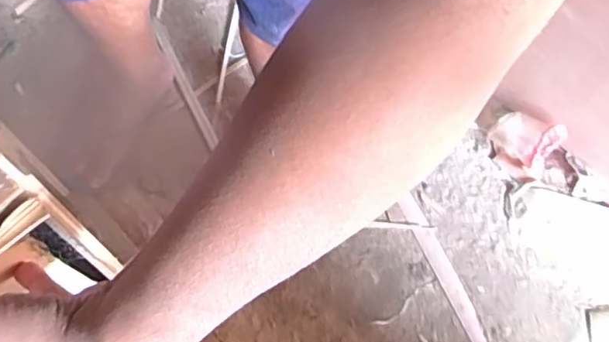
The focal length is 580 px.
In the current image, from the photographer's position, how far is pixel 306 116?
21.2 centimetres

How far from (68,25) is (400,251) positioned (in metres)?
0.697

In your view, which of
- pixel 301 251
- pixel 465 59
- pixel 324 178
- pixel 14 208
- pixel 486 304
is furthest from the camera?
pixel 486 304

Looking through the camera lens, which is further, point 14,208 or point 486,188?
point 486,188

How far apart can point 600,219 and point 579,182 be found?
6.3cm

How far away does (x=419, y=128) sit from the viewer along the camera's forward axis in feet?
0.670

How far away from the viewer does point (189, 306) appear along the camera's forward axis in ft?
0.813

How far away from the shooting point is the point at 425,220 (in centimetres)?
92.2

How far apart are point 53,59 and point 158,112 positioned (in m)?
0.217

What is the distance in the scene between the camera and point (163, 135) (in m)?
0.966

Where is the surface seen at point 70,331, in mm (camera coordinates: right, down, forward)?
(-111, 76, 271)

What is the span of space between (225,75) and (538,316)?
628mm

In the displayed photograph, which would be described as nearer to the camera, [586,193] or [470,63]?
[470,63]

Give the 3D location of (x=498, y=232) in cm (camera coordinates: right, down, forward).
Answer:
(30.1, 9.6, 91.3)

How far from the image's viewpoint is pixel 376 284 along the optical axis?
2.897 ft

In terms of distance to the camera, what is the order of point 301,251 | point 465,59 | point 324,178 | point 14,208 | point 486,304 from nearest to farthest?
1. point 465,59
2. point 324,178
3. point 301,251
4. point 14,208
5. point 486,304

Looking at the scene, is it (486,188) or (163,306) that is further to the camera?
(486,188)

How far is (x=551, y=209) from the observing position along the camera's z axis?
91.9 cm

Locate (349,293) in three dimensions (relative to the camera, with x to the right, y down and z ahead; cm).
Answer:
(6.6, 18.5, 87.4)

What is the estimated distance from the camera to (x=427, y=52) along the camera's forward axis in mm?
192

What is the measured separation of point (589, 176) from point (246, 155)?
850mm

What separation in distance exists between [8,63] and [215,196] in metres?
0.918

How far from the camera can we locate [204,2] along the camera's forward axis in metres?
1.066
